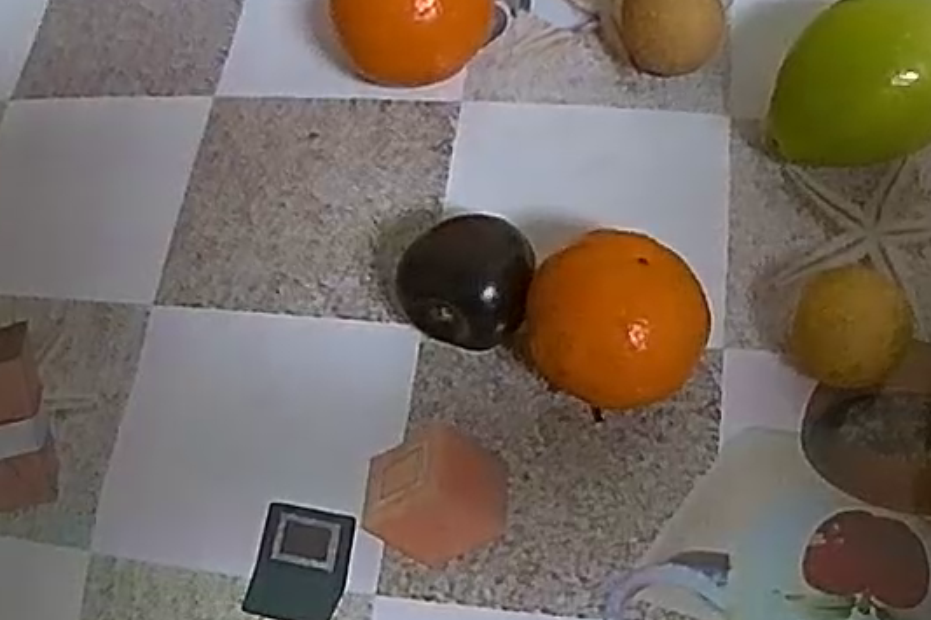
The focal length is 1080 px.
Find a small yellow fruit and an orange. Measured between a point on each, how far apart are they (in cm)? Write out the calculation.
Small yellow fruit: at (856, 311), depth ≈ 20.4 cm
Orange: at (622, 320), depth ≈ 20.1 cm
Difference in the image plane ≈ 4.8 cm
Depth difference = 20.4 − 20.1 = 0.3 cm
Total distance = √(difference in the image plane² + depth difference²) = √(4.8² + 0.3²) = 4.8 cm
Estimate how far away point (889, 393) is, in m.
0.218
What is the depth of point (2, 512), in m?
0.230
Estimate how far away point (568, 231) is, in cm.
24.2
